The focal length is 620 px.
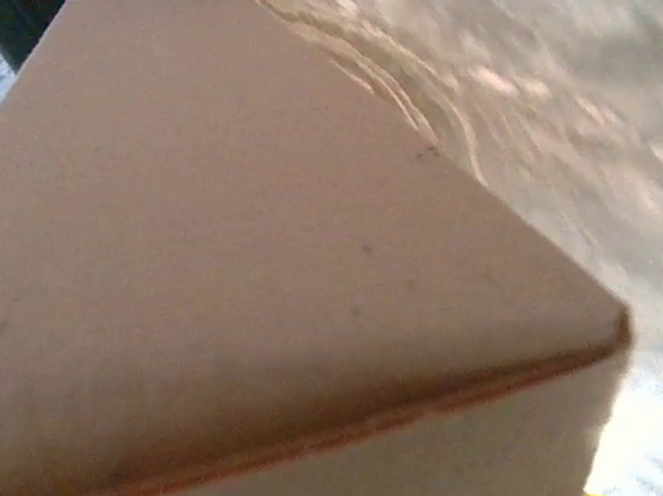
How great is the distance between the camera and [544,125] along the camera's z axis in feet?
0.272

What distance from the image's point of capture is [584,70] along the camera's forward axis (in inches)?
2.74

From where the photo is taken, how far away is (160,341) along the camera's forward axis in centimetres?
4.6

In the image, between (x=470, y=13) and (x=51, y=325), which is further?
(x=470, y=13)

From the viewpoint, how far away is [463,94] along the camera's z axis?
0.094 meters

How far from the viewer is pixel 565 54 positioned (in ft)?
0.230

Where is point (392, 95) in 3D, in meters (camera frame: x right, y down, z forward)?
(0.011, -0.029, 0.117)

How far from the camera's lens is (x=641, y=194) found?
7.6cm

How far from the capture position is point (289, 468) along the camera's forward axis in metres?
0.044

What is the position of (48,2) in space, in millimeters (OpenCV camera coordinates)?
(-127, -110, 265)

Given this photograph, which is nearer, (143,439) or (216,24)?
(143,439)

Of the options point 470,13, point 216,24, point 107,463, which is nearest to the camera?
point 107,463

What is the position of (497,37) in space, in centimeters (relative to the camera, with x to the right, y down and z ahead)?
(2.0, -2.6, 7.8)

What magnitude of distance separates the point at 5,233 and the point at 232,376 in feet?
0.094

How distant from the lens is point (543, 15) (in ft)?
0.226

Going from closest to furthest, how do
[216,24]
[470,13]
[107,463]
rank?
[107,463] → [470,13] → [216,24]

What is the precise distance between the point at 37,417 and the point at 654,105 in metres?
0.063

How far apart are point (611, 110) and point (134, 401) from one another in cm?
5.8

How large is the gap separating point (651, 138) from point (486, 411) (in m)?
0.039

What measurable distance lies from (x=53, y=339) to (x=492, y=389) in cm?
3.4

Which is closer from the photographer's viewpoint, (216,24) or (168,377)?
(168,377)

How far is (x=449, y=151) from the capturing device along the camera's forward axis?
112 millimetres

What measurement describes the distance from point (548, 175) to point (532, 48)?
0.072ft
